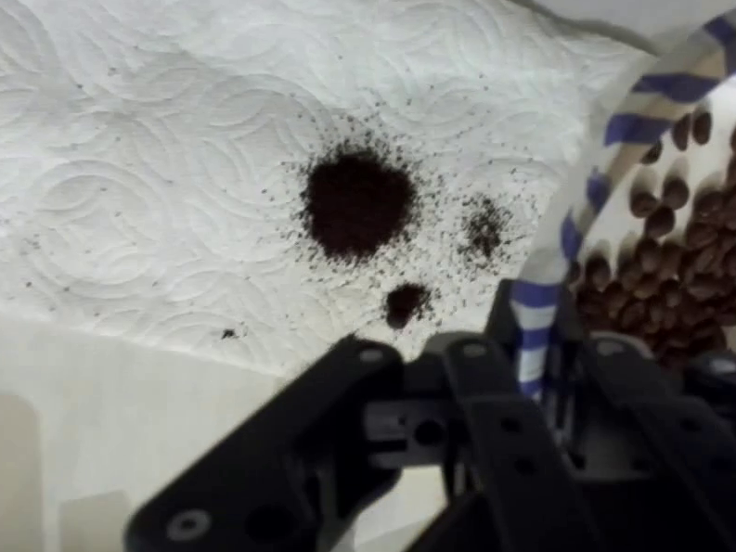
the white paper towel near 29,107 distance to camera:
25.6 centimeters
which farther the point at 703,374 or the point at 442,211:
the point at 442,211
the point at 495,207 camera depth:
28.3 centimeters
camera depth of the point at 235,140:
26.7 centimeters
camera range to the point at 45,119:
25.8 centimeters
the point at 402,298 depth from viewpoint:
29.4 centimeters
